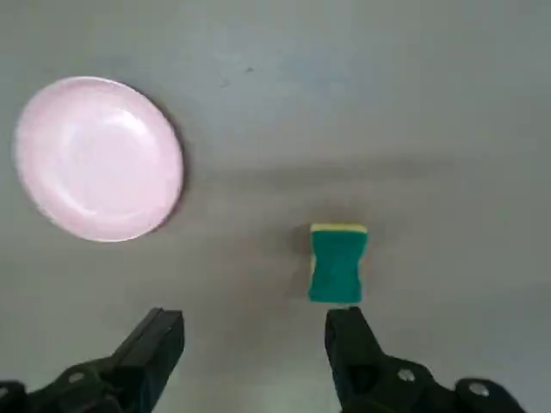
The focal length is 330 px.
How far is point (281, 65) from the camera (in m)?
0.38
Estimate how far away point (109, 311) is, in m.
0.48
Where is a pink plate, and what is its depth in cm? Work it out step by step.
Position in the image: (98, 154)
Edge pixels: (24, 110), (171, 207)
Apparent size = √((171 − 24)² + (207 − 110)²) = 176 px
True size ≈ 20.3 cm
Distance from the camera = focal length × true size ÷ apparent size = 330 × 20.3 ÷ 176 = 38.1 cm
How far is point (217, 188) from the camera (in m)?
0.42
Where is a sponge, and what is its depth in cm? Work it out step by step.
Position in the image: (339, 244)
Edge pixels: (336, 302), (339, 224)
Apparent size = √((339 − 336)² + (302 − 224)²) = 78 px
True size ≈ 10.1 cm
Distance from the camera = focal length × true size ÷ apparent size = 330 × 10.1 ÷ 78 = 42.7 cm
